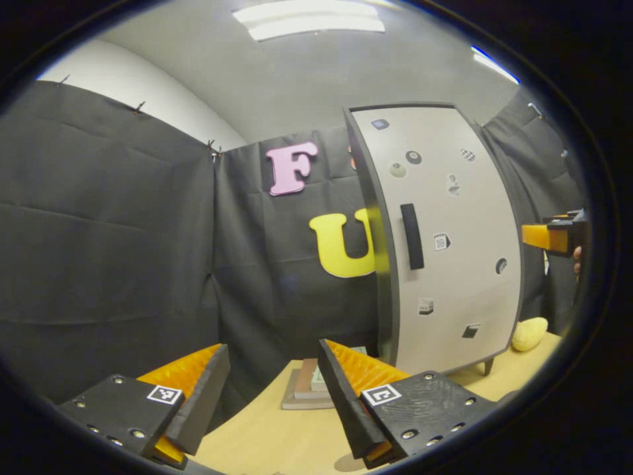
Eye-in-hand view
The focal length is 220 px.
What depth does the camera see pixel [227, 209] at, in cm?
112.2cm.
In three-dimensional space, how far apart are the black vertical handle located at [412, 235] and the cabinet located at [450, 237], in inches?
4.3in.
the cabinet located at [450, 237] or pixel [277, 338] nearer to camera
The cabinet located at [450, 237].
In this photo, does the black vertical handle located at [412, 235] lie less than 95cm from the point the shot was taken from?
Yes.
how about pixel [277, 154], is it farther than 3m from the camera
No.
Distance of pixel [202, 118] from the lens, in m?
1.755m.
